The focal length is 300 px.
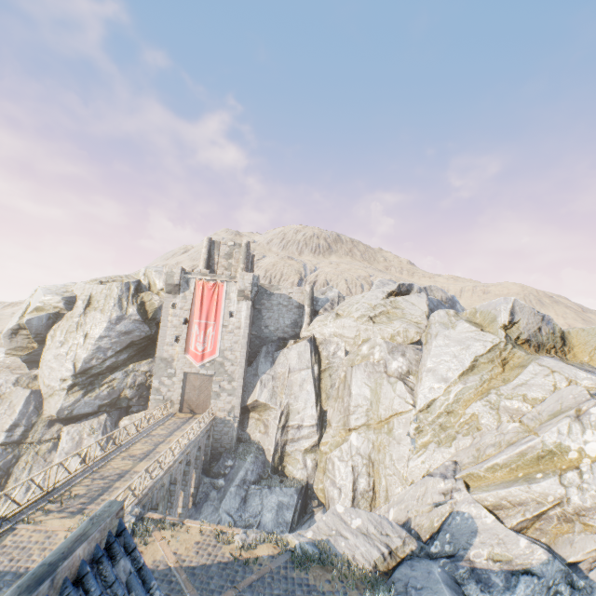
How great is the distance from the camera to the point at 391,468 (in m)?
19.4

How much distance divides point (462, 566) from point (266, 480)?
18132mm

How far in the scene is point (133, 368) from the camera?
30984 millimetres

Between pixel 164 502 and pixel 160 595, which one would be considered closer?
pixel 160 595

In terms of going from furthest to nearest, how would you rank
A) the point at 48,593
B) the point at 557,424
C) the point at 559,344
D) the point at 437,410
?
the point at 559,344 > the point at 437,410 > the point at 557,424 > the point at 48,593

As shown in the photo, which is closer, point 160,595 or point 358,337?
point 160,595

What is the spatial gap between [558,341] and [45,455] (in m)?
43.4

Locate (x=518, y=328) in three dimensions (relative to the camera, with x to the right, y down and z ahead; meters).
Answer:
(15.34, 2.11, 20.75)

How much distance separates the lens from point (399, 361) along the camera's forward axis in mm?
23859

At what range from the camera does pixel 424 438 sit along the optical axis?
19.0 metres

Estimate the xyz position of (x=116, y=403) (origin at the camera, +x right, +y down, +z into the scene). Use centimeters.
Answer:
(-1856, 1083, 3053)

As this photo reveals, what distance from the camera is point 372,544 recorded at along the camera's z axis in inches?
468

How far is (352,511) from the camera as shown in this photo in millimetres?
13367

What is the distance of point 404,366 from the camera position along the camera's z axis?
23.4 metres

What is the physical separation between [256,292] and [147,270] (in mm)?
14634

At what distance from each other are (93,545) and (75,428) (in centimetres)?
3399

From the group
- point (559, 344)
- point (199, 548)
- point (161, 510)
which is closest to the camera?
point (199, 548)

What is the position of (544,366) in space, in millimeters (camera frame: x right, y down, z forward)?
(14594, 4055, 17656)

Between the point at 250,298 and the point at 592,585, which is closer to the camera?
the point at 592,585

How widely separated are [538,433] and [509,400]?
5.09 meters

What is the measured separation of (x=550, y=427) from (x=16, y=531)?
21950 mm

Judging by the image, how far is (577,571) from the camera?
31.5 feet

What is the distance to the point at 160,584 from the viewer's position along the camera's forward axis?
31.9 feet
